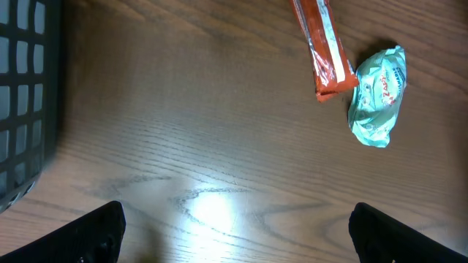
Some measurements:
Q: From the image, estimate how long the teal packet at (377, 97) really is. Roughly is fine.
A: 0.12 m
